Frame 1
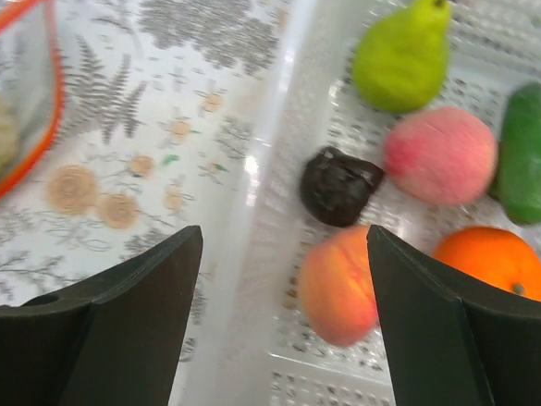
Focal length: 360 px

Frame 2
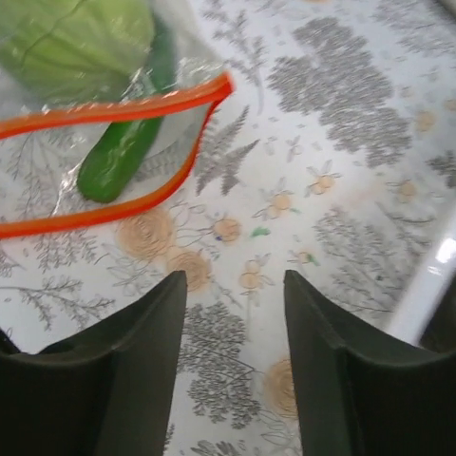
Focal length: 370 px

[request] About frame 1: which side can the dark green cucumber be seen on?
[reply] Right
